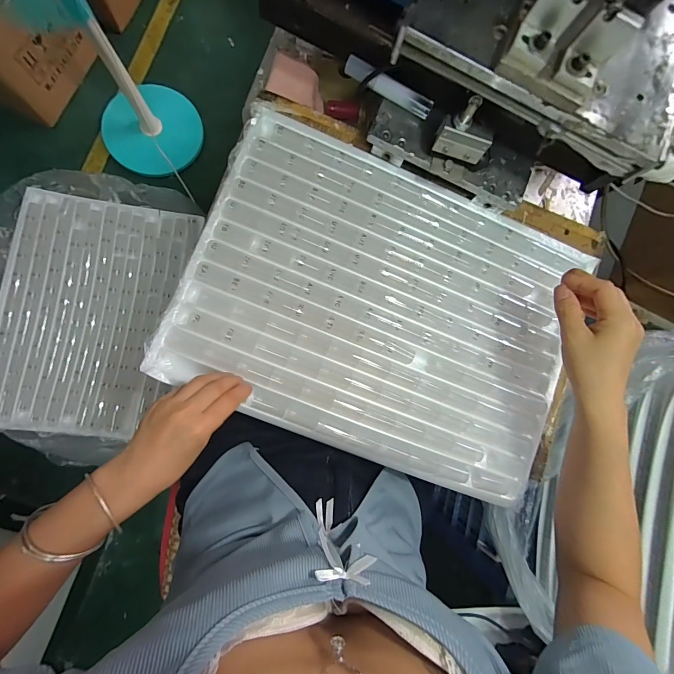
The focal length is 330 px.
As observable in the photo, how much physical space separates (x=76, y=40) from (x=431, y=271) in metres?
1.222

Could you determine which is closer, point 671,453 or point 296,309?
point 296,309

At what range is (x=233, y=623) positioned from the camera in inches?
7.43

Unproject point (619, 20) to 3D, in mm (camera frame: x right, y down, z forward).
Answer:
(207, -232, 244)

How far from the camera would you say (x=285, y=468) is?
389 mm

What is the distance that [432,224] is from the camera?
40.5 cm

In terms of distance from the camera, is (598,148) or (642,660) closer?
(642,660)

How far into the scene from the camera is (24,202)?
63.9 cm

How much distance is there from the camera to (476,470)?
1.307 ft

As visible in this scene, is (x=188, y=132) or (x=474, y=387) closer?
(x=474, y=387)

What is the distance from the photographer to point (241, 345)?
36.6 cm

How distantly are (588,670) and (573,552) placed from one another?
113mm

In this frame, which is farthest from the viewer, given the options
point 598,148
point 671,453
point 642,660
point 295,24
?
point 671,453

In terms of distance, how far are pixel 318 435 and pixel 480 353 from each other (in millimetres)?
219

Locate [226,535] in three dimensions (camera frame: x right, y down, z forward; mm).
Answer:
(-115, 206, 346)

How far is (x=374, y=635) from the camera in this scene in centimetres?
22.5

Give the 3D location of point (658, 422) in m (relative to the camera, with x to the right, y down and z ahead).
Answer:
(0.465, 0.123, 0.481)

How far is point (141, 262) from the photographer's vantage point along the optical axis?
2.217 ft

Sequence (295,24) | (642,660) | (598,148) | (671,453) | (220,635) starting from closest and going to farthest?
(220,635), (642,660), (598,148), (295,24), (671,453)

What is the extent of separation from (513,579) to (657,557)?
20.1 centimetres

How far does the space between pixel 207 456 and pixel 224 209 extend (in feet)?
0.964

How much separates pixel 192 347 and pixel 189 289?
2.59 inches

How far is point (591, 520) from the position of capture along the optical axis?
308mm
